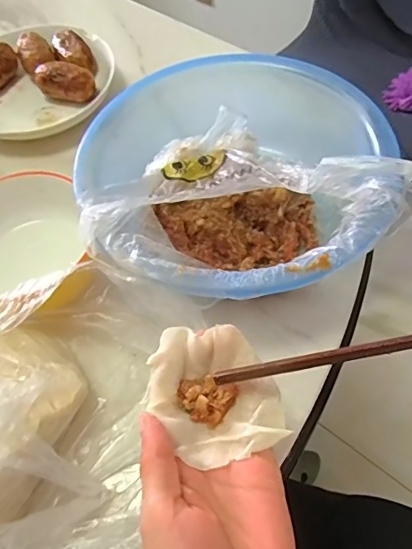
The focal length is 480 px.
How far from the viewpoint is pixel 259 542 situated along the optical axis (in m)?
0.22

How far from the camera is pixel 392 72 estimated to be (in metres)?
1.10

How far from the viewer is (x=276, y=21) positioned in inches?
62.67

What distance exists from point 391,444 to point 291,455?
0.83 metres

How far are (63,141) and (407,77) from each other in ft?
2.52

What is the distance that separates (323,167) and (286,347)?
137mm

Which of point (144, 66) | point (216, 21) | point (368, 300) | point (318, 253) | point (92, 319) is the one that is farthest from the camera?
point (216, 21)

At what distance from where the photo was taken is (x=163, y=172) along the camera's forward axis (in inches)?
16.33

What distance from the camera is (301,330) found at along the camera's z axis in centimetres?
38.4

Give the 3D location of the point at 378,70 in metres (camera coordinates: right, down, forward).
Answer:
(0.385, -0.451, 1.109)

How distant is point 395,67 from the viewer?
1.09 m

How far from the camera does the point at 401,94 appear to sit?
1.00 meters

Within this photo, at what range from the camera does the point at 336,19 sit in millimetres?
1120

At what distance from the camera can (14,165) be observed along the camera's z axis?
20.06 inches

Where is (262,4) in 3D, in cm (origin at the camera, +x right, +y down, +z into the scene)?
(17.5, -82.7, 156.0)

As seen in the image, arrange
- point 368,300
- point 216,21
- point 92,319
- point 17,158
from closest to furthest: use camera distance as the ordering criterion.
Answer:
point 92,319 → point 17,158 → point 368,300 → point 216,21

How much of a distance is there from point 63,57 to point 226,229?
30.0 centimetres

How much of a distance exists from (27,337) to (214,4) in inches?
58.90

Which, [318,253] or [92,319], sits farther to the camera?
[92,319]

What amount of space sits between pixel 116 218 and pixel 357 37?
3.269 feet

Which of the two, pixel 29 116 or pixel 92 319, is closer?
pixel 92 319

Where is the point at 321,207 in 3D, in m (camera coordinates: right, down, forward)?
(0.102, -0.057, 0.428)

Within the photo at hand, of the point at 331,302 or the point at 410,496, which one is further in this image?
the point at 410,496
